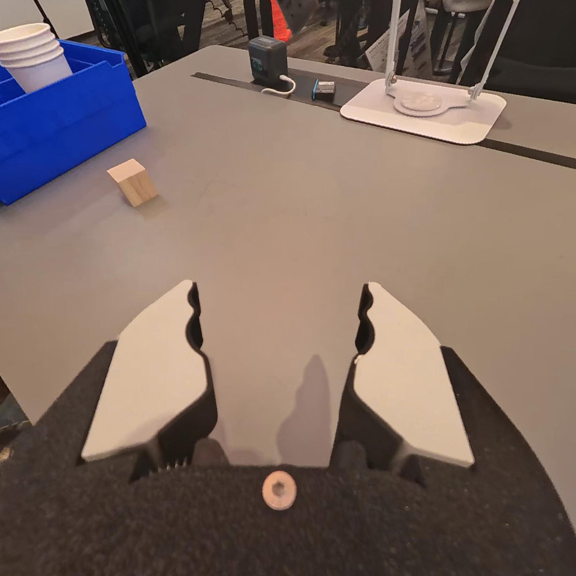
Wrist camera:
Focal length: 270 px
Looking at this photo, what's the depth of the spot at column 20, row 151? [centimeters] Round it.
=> Close to 38 centimeters.
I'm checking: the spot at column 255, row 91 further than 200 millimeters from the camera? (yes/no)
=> yes
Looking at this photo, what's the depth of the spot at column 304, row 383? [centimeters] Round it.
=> The spot at column 304, row 383 sits about 22 centimeters away.
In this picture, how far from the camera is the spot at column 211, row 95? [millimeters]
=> The camera is 571 millimeters from the spot at column 211, row 95.
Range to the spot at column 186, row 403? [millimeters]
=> It's roughly 66 millimeters from the lens.
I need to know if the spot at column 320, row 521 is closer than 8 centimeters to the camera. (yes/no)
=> yes
